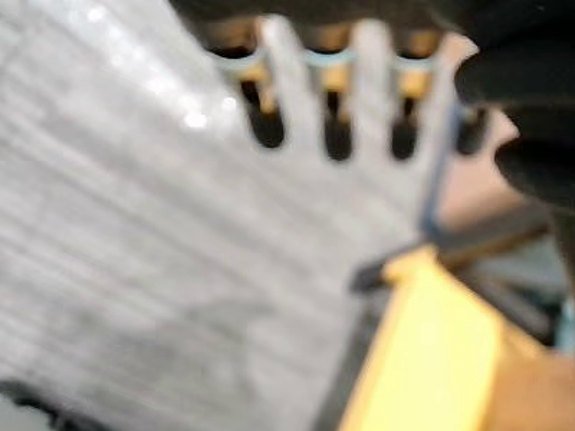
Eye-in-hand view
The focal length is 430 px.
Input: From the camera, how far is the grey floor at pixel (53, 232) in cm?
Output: I'd say 57 cm.
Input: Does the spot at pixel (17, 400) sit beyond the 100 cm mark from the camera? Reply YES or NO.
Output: NO
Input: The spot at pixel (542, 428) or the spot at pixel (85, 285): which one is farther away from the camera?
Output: Looks like the spot at pixel (85, 285).
